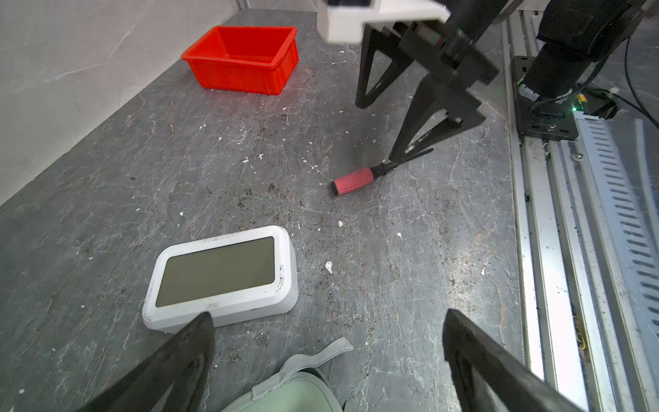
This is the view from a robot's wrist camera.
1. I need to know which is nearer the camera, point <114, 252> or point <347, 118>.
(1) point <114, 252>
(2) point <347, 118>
(1)
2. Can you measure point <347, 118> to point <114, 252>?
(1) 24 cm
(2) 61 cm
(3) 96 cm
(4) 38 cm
(4)
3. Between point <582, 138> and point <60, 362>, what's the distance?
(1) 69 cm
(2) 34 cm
(1)
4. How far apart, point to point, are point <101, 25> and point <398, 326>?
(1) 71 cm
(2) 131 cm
(1)
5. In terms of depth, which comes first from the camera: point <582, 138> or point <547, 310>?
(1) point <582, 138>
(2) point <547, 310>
(2)
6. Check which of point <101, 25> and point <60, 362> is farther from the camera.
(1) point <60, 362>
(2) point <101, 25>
(2)
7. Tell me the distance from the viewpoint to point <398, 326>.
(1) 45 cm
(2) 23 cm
(2)
